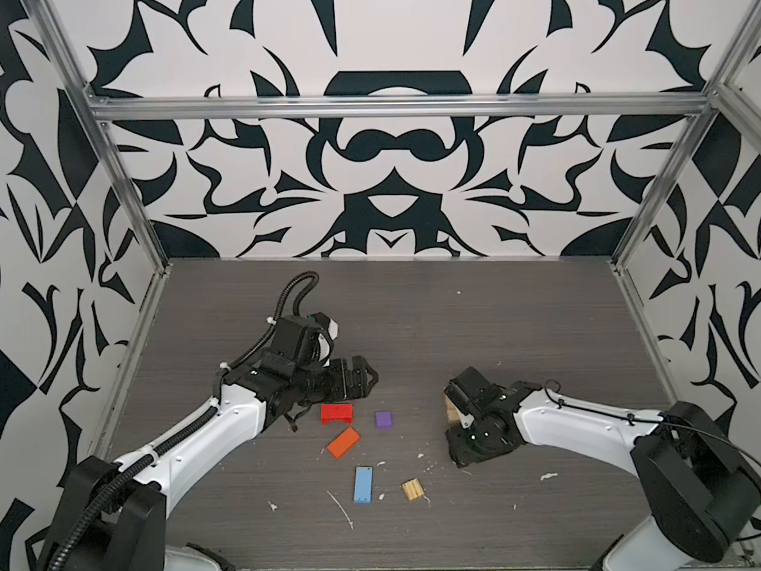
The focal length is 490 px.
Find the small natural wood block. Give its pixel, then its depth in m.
(414, 490), 0.859 m
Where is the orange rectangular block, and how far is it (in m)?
(348, 438), 0.924 m
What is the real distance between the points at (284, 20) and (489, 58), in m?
0.376
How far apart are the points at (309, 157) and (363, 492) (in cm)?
69.7
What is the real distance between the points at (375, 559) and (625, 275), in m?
0.954
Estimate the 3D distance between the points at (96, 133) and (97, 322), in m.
0.383
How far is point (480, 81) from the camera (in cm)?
94.0
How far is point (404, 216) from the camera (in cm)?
117.6
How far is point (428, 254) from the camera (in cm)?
127.5
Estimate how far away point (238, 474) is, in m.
0.893
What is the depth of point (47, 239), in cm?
85.6
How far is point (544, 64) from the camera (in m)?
0.905
